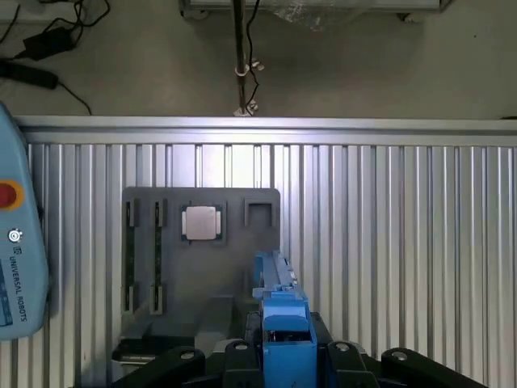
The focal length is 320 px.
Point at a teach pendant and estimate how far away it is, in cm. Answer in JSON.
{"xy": [16, 250], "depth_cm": 37.7}
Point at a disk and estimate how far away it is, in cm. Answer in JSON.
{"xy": [281, 310], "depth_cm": 12.6}
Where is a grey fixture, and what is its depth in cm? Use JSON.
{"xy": [202, 259], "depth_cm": 41.6}
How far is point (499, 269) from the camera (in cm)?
44.6
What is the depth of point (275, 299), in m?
0.133
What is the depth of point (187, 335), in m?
0.406
